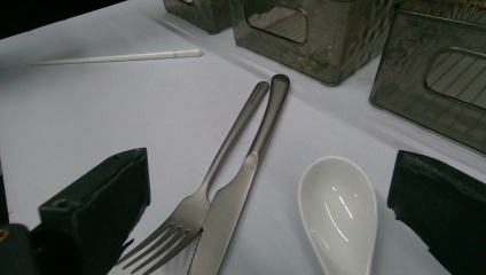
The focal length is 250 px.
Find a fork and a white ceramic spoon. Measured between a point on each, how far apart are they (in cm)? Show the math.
Fork: at (178, 230), depth ≈ 15.0 cm
White ceramic spoon: at (336, 191), depth ≈ 14.0 cm
Difference in the image plane ≈ 9.5 cm
Depth difference = 15.0 − 14.0 = 1.0 cm
Distance = √(difference in the image plane² + depth difference²) = √(9.5² + 1.0²) = 9.6 cm
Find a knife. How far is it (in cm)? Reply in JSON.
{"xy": [229, 197], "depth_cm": 16.1}
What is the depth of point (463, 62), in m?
0.229
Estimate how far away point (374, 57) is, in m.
0.251
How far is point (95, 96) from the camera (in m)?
0.270
